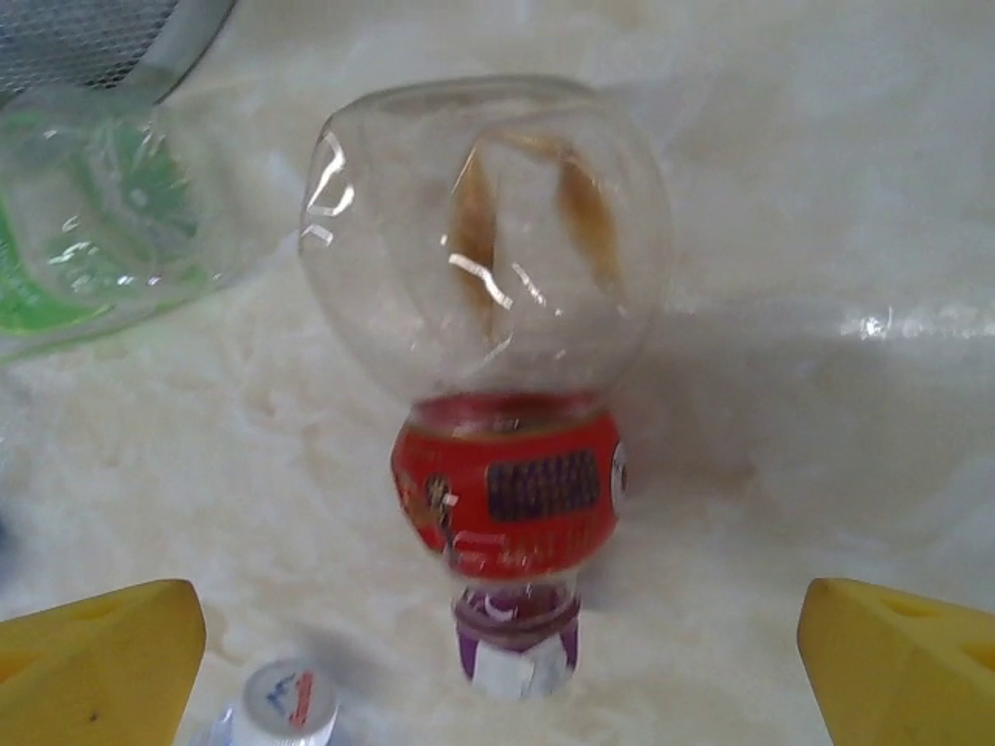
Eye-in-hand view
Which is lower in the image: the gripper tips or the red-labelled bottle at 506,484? the gripper tips
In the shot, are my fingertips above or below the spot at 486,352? below
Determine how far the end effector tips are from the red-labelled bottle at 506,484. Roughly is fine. 3cm
